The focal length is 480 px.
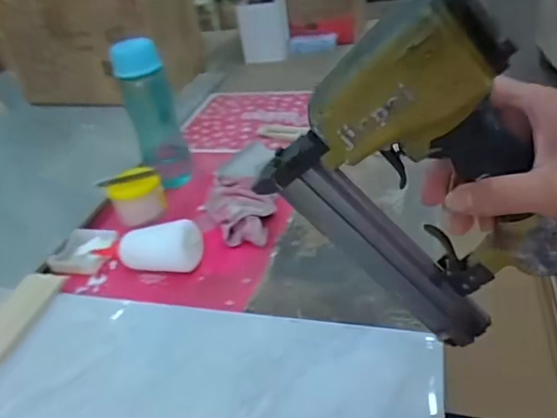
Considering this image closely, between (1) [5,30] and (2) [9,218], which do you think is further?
(1) [5,30]

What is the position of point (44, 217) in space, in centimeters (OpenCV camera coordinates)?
(-39.4, 1.5, 81.0)

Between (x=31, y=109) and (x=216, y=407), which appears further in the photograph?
(x=31, y=109)

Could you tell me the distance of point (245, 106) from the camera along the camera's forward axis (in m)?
1.050

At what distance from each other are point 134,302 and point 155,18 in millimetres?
698

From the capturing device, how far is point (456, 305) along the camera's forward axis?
0.360 m

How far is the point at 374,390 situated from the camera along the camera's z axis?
43.2 centimetres

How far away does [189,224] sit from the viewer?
628mm

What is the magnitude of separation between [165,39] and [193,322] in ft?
2.570

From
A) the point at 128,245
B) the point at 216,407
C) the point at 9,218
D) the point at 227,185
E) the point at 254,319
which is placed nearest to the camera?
the point at 216,407

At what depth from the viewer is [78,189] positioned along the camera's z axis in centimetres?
84.3

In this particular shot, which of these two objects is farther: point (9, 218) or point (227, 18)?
point (227, 18)

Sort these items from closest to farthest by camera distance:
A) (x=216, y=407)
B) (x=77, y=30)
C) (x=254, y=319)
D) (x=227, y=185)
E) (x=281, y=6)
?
1. (x=216, y=407)
2. (x=254, y=319)
3. (x=227, y=185)
4. (x=77, y=30)
5. (x=281, y=6)

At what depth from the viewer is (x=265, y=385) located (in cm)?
44.4

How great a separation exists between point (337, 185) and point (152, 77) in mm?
496

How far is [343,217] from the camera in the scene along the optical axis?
0.326m

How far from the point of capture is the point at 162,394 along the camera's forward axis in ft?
1.462

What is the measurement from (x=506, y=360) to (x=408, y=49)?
0.579 m

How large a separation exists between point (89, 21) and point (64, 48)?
117mm

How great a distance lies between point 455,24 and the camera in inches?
8.95

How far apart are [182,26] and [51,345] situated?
0.815 metres

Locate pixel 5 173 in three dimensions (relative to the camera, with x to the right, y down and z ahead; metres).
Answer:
(-0.523, -0.068, 0.924)

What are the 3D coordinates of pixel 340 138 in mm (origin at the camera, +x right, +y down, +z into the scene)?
(35, -39, 268)
